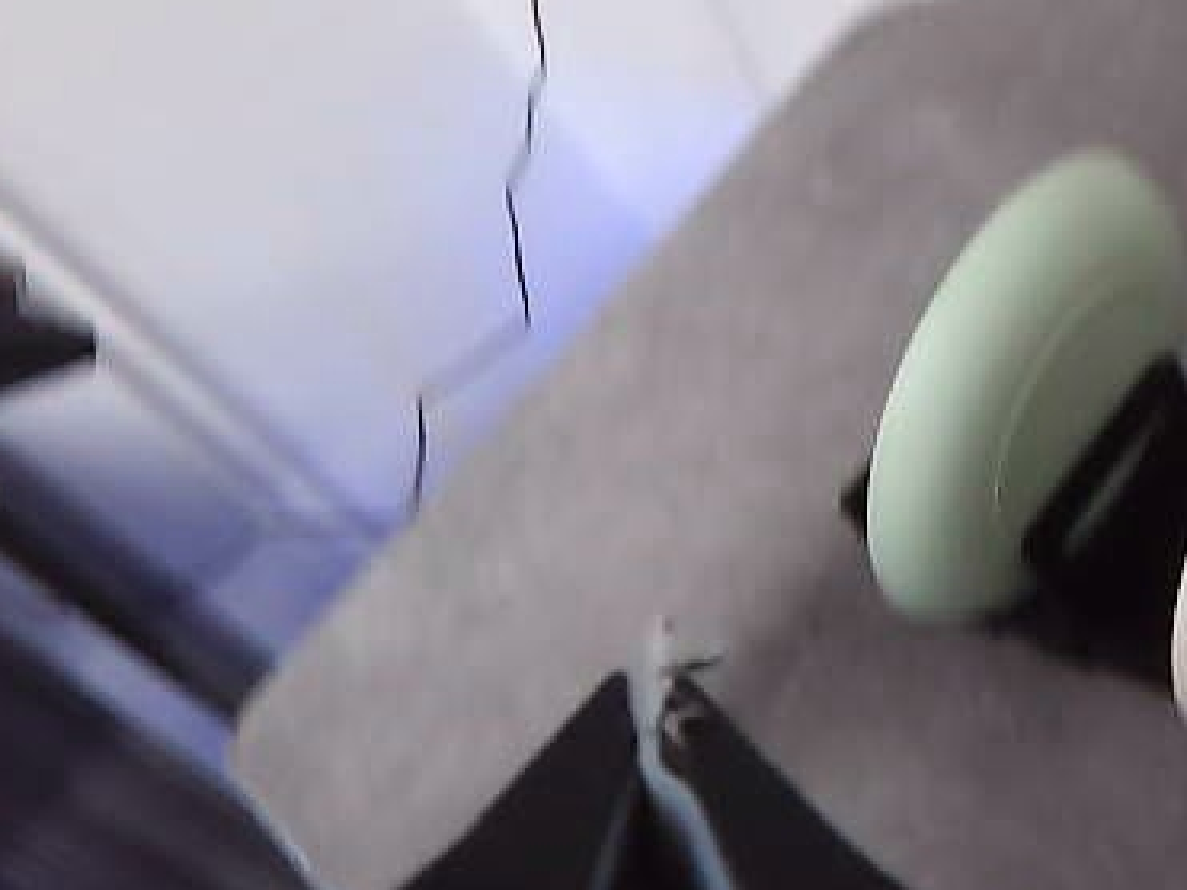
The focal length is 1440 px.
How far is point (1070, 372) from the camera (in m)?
0.537
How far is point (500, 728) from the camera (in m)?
0.797
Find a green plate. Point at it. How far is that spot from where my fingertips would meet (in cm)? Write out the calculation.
Where the fingertips would meet: pixel (651, 709), depth ≈ 13.4 cm
Green plate: pixel (1057, 305), depth ≈ 51.3 cm
Ahead = object depth - fingertip depth = 51.3 - 13.4 = 37.9 cm
Right of the fingertips ≈ 14.4 cm
Down from the fingertips ≈ -7.0 cm
Total distance = √(ahead² + right² + down²) = √(37.9² + 14.4² + (-7.0)²) = 41.1 cm
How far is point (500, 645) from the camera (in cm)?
84.9
